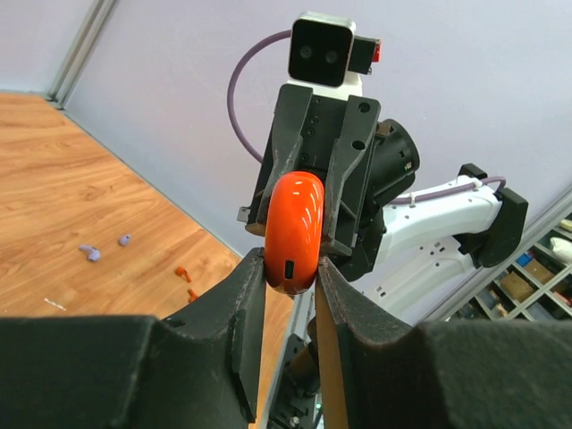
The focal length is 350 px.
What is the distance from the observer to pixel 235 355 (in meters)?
0.073

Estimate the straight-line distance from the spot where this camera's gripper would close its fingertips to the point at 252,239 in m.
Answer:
0.717

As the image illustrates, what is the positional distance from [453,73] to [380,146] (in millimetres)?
530

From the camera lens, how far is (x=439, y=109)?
72.7 centimetres

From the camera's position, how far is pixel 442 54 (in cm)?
69.8

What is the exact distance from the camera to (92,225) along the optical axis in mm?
545

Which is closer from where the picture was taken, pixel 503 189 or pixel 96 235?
pixel 503 189

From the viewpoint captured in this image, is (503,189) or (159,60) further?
(159,60)

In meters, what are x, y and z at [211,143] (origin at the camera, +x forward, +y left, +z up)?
(0.813, 0.187, 0.173)

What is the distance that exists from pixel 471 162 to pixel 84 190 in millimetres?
761

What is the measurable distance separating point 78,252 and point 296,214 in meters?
0.470

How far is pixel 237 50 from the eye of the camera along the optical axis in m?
0.753

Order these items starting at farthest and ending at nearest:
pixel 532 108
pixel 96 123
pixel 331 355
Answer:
pixel 96 123 > pixel 532 108 > pixel 331 355

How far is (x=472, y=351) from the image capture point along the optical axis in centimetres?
3.2

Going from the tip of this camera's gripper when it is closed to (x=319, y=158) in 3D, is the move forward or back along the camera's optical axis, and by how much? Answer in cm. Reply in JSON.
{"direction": "forward", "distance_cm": 7.8}

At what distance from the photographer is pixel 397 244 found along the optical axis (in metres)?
0.395

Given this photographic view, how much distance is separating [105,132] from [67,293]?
54.0 cm

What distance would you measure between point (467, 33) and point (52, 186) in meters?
0.808

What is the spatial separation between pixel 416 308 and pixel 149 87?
0.818 meters

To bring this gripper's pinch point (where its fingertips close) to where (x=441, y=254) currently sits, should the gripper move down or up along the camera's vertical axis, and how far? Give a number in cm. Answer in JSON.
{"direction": "down", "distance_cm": 3.3}

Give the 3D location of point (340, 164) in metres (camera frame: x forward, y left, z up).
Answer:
(0.185, -0.026, 0.028)

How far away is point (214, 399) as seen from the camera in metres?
0.061

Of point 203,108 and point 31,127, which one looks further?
point 203,108

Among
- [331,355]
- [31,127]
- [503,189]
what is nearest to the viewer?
[331,355]

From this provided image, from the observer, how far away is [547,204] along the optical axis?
748mm

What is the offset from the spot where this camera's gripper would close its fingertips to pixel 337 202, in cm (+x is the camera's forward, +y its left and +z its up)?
(1.5, -2.2, 2.6)

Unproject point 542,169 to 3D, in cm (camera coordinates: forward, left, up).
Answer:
(73.0, -53.2, 10.2)
